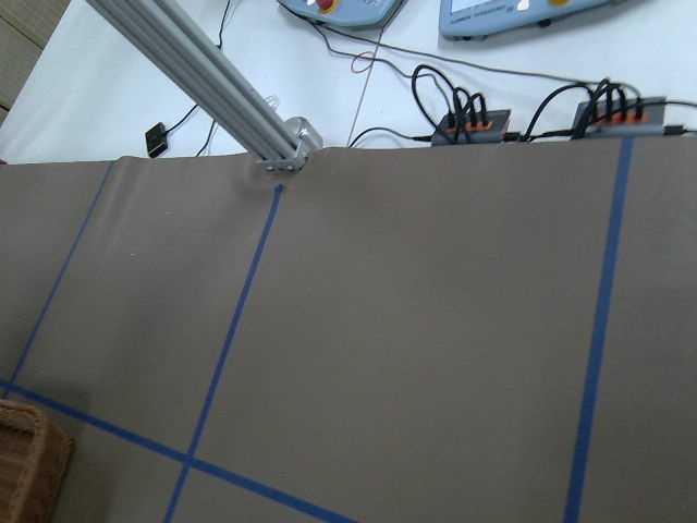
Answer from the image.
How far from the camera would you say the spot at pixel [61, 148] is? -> 119.4 centimeters.
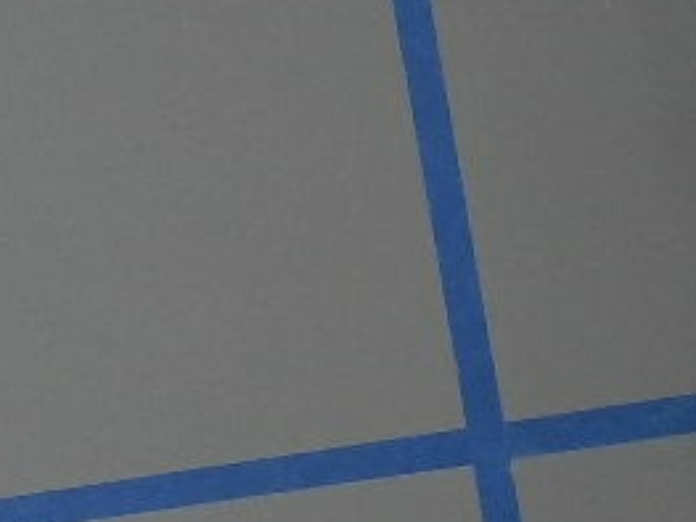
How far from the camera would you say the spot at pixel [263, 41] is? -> 35.7 centimeters.
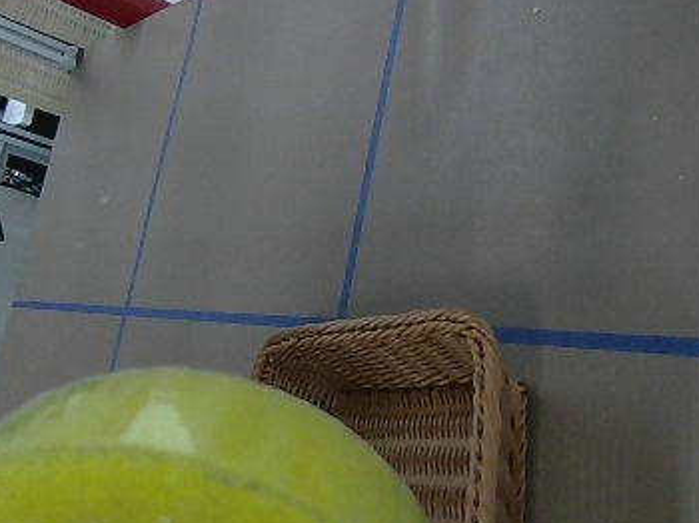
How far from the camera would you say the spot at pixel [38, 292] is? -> 129.2 centimeters.
